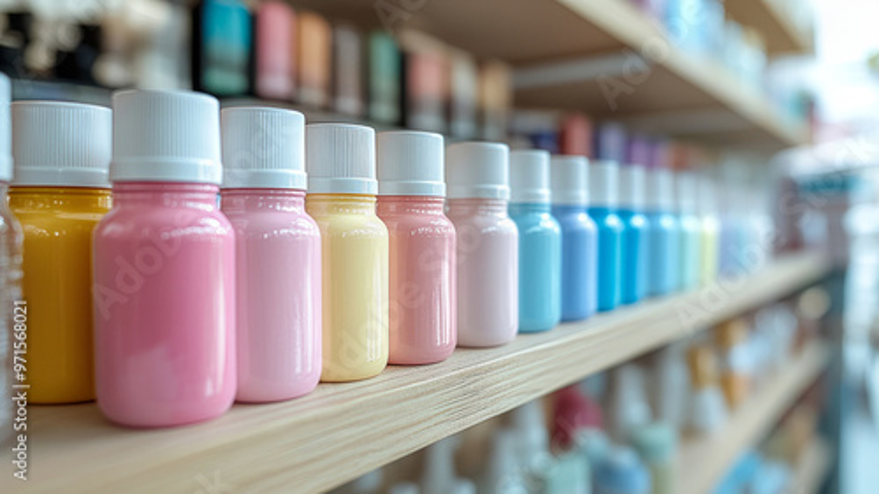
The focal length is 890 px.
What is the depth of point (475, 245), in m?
0.387
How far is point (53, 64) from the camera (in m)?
0.563
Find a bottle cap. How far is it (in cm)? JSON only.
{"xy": [166, 138], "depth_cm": 26.5}
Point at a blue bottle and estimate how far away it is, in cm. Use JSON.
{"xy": [535, 241], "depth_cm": 42.3}
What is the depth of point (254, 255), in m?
0.286
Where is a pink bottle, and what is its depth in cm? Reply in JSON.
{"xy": [164, 268], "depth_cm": 25.9}
